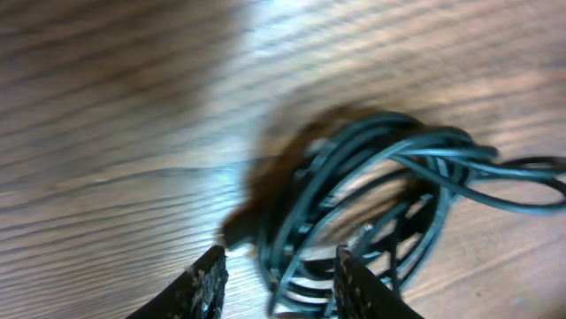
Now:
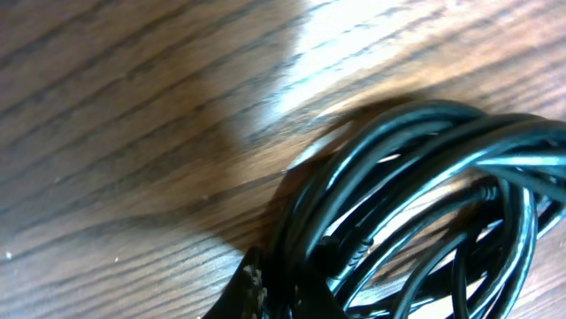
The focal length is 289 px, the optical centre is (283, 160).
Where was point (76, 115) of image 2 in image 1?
[175, 98]
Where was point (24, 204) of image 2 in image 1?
[124, 147]
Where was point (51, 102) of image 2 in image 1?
[164, 88]
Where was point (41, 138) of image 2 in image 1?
[150, 108]
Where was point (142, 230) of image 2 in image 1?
[188, 178]
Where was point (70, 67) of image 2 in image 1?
[181, 71]
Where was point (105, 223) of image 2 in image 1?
[167, 169]
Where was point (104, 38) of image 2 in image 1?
[205, 58]
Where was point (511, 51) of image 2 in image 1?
[432, 104]
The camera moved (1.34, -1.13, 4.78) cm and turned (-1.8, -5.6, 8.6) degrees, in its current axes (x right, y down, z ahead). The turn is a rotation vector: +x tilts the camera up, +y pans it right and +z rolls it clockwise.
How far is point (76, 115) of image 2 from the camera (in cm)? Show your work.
Same point in image 1: (175, 98)
Lens distortion: small
With the camera's turn undone = (175, 98) rotated by (1.8, 5.6, -8.6) degrees = (197, 105)
Disparity in x = 197 - 76 = 121 px
Pixels from centre = 197 - 283 = -86 px
Depth = (focal length × move right - pixels from centre × move ahead) / disparity = (289 × 1.34 - (-86) × 4.78) / 121 = (387.26 - (-411.08)) / 121 = 798.34 / 121 = 6.6 cm
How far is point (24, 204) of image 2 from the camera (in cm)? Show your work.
Same point in image 1: (124, 147)
Lens distortion: small
With the camera's turn undone = (124, 147) rotated by (1.8, 5.6, -8.6) degrees = (158, 160)
Disparity in x = 158 - 24 = 134 px
Pixels from centre = 158 - 283 = -125 px
Depth = (focal length × move right - pixels from centre × move ahead) / disparity = (289 × 1.34 - (-125) × 4.78) / 134 = (387.26 - (-597.5)) / 134 = 984.76 / 134 = 7.3 cm
